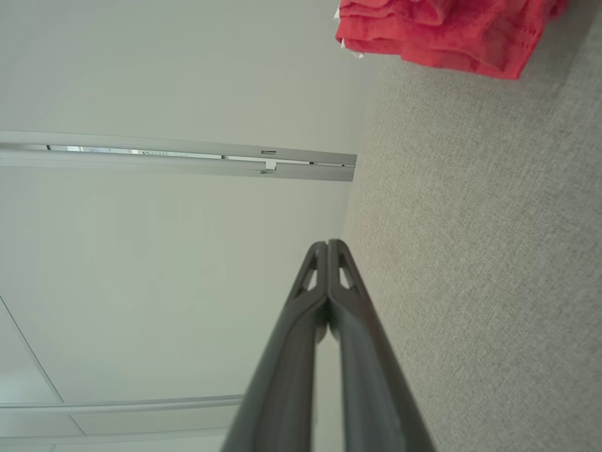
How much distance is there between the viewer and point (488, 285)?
16.7 centimetres

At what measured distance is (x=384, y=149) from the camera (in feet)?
1.04

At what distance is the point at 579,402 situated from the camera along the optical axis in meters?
0.12

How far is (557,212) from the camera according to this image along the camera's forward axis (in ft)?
0.42

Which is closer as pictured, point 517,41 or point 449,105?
point 517,41

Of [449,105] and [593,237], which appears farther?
[449,105]

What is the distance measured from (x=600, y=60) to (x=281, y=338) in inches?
6.24

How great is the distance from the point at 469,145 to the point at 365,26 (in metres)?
0.09

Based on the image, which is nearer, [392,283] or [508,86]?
[508,86]

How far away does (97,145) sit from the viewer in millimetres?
619

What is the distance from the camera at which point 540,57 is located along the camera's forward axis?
0.451 feet

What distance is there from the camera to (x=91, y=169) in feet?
2.09

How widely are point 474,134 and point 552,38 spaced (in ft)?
0.20

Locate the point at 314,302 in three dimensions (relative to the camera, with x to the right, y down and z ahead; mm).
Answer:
(3, 19, 78)

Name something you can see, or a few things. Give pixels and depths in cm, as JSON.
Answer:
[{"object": "garment", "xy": [450, 31], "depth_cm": 11.8}]

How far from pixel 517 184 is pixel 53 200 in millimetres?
813

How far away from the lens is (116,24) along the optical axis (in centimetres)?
52.8

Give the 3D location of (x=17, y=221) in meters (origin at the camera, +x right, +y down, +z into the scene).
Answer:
(-0.612, -0.010, 0.679)
